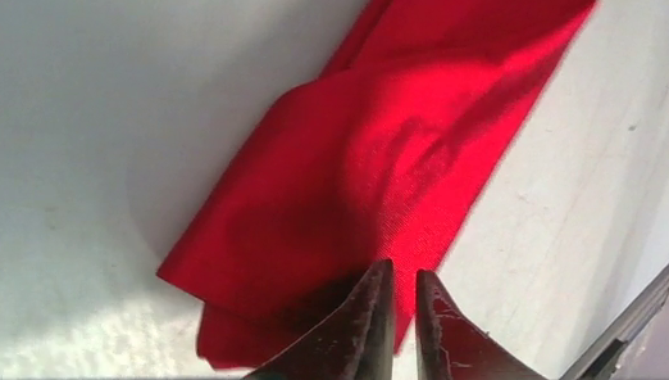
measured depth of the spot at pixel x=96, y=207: 115 mm
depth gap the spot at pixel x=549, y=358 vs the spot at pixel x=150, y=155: 294 mm
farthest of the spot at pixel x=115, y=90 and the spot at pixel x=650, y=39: The spot at pixel x=650, y=39
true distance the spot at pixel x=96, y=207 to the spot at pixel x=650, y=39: 291 mm
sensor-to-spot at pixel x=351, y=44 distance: 140 mm
